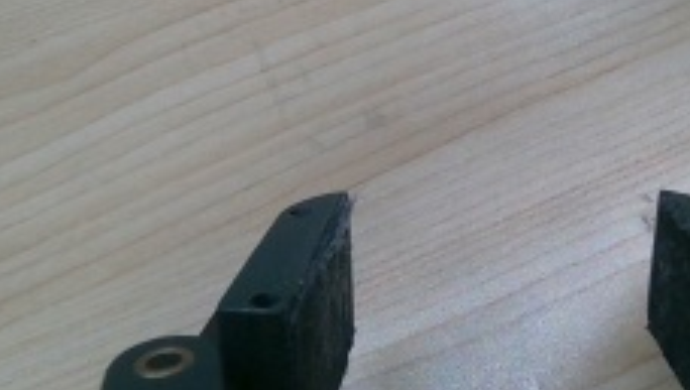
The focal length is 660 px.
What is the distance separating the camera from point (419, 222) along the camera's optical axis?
5.91 inches

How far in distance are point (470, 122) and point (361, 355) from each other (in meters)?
0.064

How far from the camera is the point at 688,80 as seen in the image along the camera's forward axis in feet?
0.515

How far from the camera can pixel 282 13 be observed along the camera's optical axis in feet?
0.634

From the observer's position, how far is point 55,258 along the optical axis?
163 mm

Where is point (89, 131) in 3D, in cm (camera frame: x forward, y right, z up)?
(18.2, -6.5, 1.6)

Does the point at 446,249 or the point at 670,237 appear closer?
the point at 670,237

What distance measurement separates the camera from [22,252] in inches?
6.51

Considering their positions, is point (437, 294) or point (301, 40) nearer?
point (437, 294)

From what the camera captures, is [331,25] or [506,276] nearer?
[506,276]

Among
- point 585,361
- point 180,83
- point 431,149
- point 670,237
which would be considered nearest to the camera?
point 670,237

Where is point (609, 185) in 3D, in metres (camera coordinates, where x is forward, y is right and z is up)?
(0.146, 0.062, 0.002)

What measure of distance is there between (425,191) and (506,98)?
3.4cm

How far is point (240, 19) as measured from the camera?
0.194 metres

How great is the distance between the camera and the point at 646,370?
12.3cm

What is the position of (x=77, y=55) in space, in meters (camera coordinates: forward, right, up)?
(0.197, -0.074, 0.039)

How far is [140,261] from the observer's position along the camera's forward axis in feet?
0.519

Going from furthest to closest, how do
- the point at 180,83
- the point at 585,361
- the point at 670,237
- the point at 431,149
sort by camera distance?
the point at 180,83 → the point at 431,149 → the point at 585,361 → the point at 670,237

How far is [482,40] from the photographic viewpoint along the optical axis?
17.5 centimetres

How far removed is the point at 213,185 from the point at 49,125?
5.2 cm

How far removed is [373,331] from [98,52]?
0.117m

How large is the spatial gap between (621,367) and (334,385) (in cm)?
6.6
